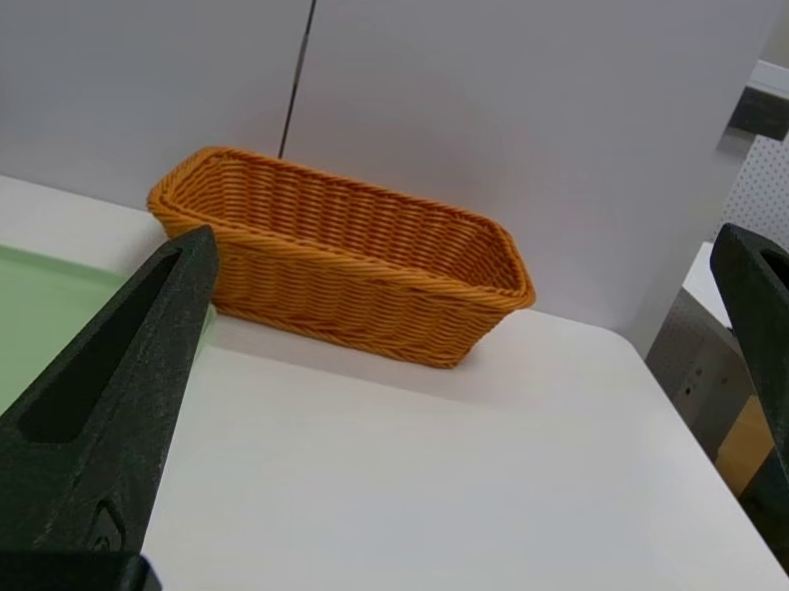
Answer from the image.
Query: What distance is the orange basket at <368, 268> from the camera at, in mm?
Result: 451 millimeters.
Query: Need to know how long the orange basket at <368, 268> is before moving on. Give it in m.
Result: 0.264 meters.
